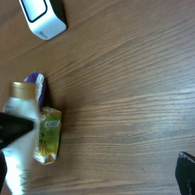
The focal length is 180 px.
Estimate how far from the lens the tube seen at (21, 137) is.
290mm
Find the depth of the surface at (112, 124).
380mm
Estimate the distance from the camera to the scanner seen at (43, 13).
430mm
How far into the scene is the surface at (105, 39), counting from the camera?
407mm
How far off is the surface at (82, 69) from whoever took this picture?
433mm
Using depth, how far is the tube seen at (21, 137) from the scanner seen at (43, 13)?
310mm
For this photo, is the surface at (74, 140) or the surface at (174, 96) closer to the camera?
the surface at (174, 96)
